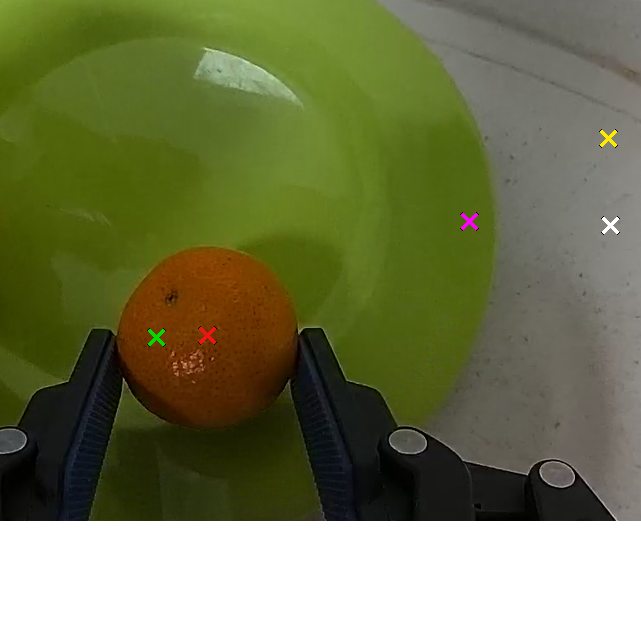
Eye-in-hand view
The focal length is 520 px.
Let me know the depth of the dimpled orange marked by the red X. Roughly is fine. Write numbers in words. one hundred three millimetres
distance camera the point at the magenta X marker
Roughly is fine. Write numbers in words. one hundred fifty-six millimetres
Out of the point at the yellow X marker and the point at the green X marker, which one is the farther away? the point at the yellow X marker
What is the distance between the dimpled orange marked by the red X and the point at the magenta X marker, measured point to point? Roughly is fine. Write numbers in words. ninety-one millimetres
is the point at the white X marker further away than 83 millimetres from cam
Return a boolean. true
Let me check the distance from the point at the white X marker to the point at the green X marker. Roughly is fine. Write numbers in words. one hundred seventy-seven millimetres
